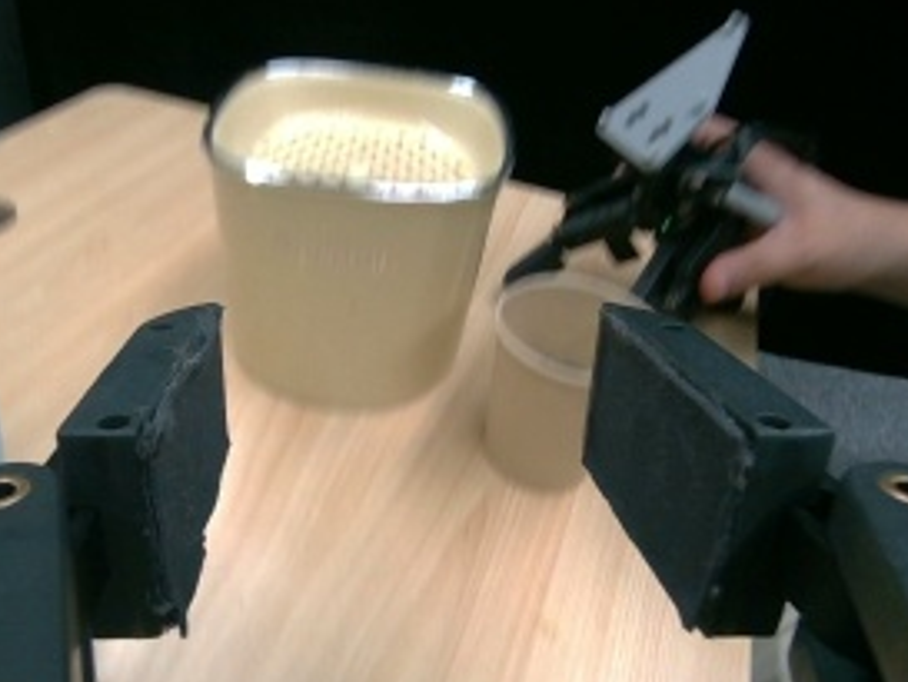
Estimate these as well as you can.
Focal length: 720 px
Considering only the vertical axis of the image, is the cream perforated container located at x=357, y=148 down or up from the cup?
=> up
Assess: is the cream perforated container located at x=357, y=148 too wide for a finger spread of 20 cm? Answer yes or no.
=> no
Direction check: does moving the cup to the cream perforated container located at x=357, y=148 mean going left or right in the image?
=> left
